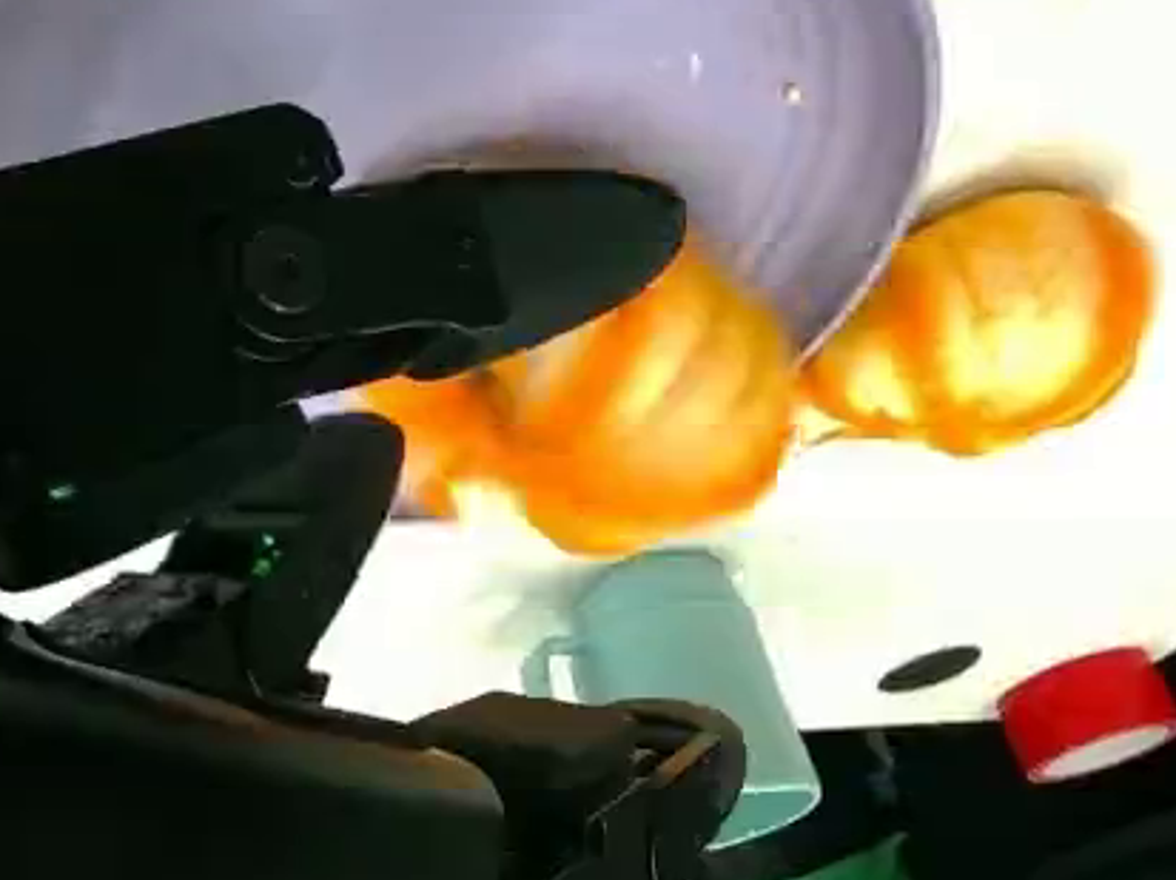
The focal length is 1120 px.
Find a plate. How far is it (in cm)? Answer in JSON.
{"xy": [471, 7], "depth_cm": 20.2}
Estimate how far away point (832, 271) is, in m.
0.26
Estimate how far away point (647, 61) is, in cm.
21.9
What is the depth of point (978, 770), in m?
0.86
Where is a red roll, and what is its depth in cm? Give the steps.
Pixel: (1092, 710)
Opposite edges: (1006, 745), (1167, 686)
Size in pixels = √((1167 − 1006)² + (745 − 686)²) = 171 px
Physical size ≈ 9.7 cm
Depth = focal length × physical size ÷ size in pixels = 1120 × 9.7 ÷ 171 = 63.5 cm
